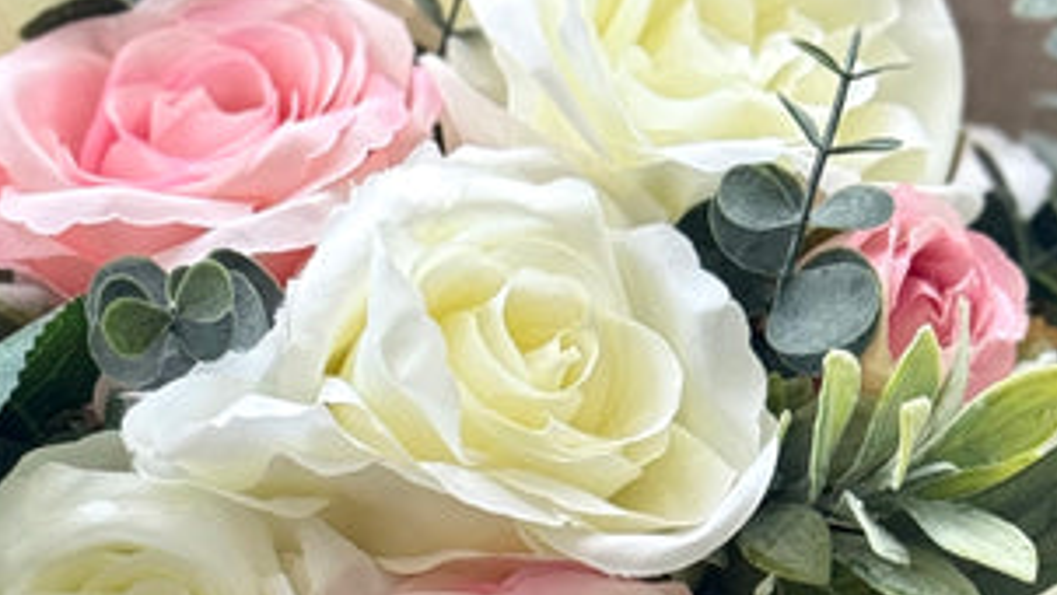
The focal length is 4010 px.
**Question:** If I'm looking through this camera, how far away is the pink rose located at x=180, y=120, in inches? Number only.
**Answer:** 31.5

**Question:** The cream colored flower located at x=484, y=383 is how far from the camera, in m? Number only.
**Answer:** 0.735

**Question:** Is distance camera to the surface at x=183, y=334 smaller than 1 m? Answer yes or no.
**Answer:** Yes

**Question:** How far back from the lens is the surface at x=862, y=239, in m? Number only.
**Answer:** 0.795

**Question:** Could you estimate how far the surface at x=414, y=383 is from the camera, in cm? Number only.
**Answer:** 72.5

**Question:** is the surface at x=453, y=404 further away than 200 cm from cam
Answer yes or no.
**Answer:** No

